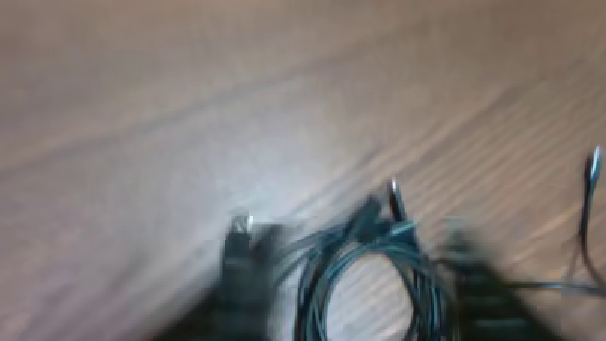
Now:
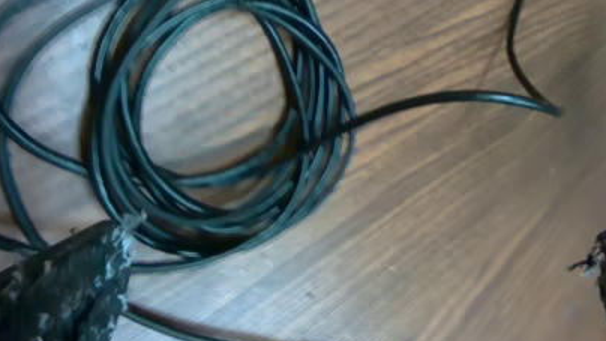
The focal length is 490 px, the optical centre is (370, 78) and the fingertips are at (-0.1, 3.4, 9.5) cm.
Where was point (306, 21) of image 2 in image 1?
[417, 255]
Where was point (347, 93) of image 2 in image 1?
[452, 302]
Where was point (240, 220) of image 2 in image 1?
out of view
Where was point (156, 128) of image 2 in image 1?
[335, 334]
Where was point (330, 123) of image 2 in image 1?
[443, 324]
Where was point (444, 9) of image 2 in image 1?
[521, 230]
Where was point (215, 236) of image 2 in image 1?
out of view
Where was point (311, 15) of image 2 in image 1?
[420, 251]
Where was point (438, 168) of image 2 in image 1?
out of view
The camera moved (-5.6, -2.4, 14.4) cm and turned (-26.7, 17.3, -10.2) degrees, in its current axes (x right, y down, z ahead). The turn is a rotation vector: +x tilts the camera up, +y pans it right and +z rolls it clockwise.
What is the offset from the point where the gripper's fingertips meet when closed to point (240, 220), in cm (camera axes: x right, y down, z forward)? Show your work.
In image 1: out of view, so can't triangulate
Estimated depth ≈ 21.6 cm
Right of the camera = (x − centre x) × depth / focal length = (240 − 370) × 21.6 / 490 = -5.7 cm
Down from the camera = (y − centre y) × depth / focal length = (220 − 78) × 21.6 / 490 = 6.3 cm
From the fingertips = (right, down, depth) − fingertips = (-5.7, 6.3, 21.6) − (-0.1, 3.4, 9.5) = (-5.6, 2.9, 12.1) cm
Between the fingers? no
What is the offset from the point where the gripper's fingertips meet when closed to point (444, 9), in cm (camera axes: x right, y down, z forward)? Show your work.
In image 1: (521, 230)
Lens distortion: small
Without the rotation = (521, 230) rotated by (26.7, -17.3, 10.2) degrees = (357, 4)
Disparity in x = 357 − 444 = -87 px
Pixels from centre = 357 − 370 = -13 px
Depth = (focal length × move right − pixels from centre × move ahead) / disparity = (490 × (-5.6) − (-13) × 14.4) / (-87) = (-2744 − (-187.2)) / (-87) = -2556.8 / (-87) = 29.4 cm
Right of the camera = (x − centre x) × depth / focal length = (444 − 370) × 29.4 / 490 = 4.4 cm
Down from the camera = (y − centre y) × depth / focal length = (9 − 78) × 29.4 / 490 = -4.1 cm
From the fingertips = (right, down, depth) − fingertips = (4.4, -4.1, 29.4) − (-0.1, 3.4, 9.5) = (4.5, -7.5, 19.9) cm
Between the fingers? no
